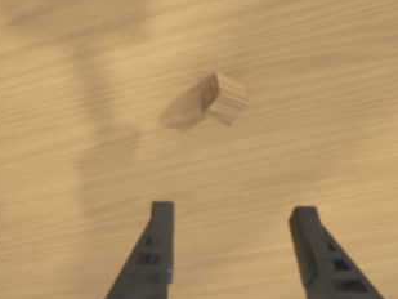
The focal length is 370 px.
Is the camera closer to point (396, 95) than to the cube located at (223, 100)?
No
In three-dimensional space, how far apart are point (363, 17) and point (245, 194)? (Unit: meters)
0.172m
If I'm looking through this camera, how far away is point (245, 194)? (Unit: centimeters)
33.5cm
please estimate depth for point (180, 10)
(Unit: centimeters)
20.6cm
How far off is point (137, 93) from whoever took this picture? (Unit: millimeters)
244mm
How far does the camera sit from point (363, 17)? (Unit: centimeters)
22.0cm
